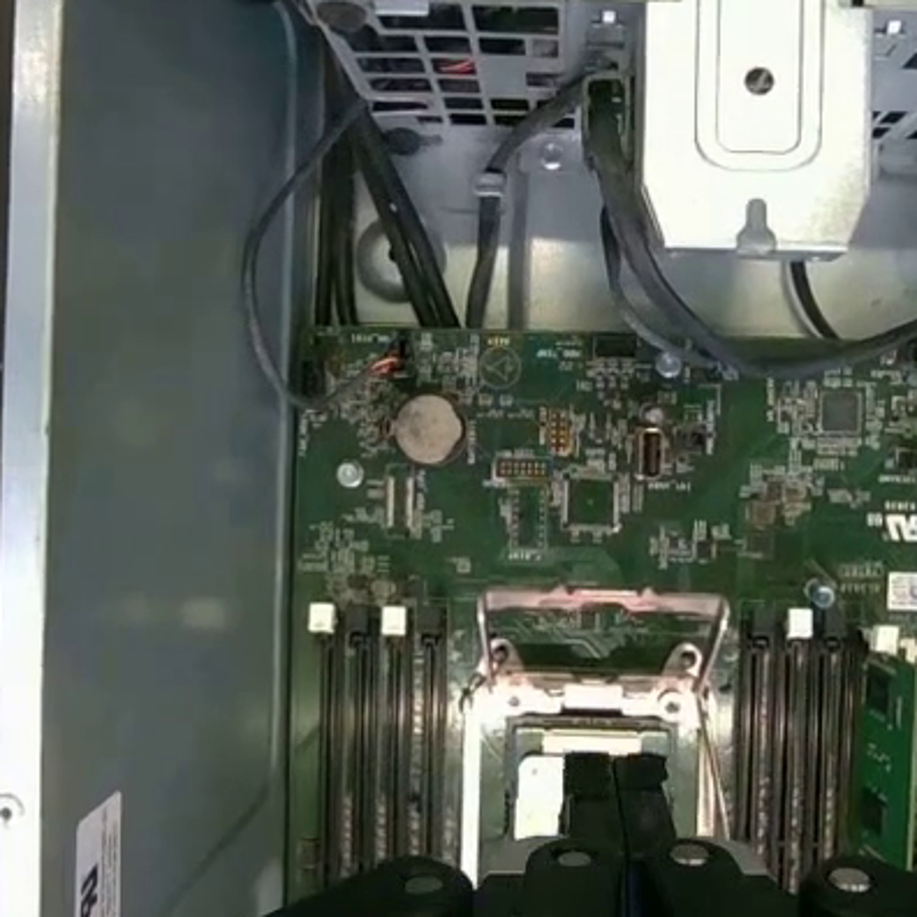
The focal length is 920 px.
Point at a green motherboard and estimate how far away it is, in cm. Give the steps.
Pixel: (853, 508)
Edge pixels: (797, 383), (797, 834)
Span in the image = 834 - 383 = 451 px
Physical span: about 13.5 cm
Distance from the camera = focal length * physical span / span in the image = 920 * 13.5 / 451 = 27.5 cm
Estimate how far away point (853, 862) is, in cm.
11.0
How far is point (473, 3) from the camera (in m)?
0.20
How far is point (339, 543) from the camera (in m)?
0.28
